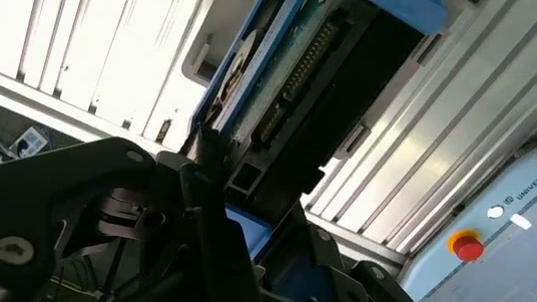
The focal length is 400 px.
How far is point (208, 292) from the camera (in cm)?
7.4
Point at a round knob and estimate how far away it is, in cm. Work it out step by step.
Location: (467, 246)
Edges: (457, 238), (477, 258)
Size in pixels = √((477 - 457)² + (258 - 238)²) = 28 px
Actual size ≈ 3.1 cm
Distance from the camera = focal length · actual size / size in pixels = 400 · 3.1 / 28 = 44.3 cm
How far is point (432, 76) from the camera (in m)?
0.408
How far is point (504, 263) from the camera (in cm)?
49.0
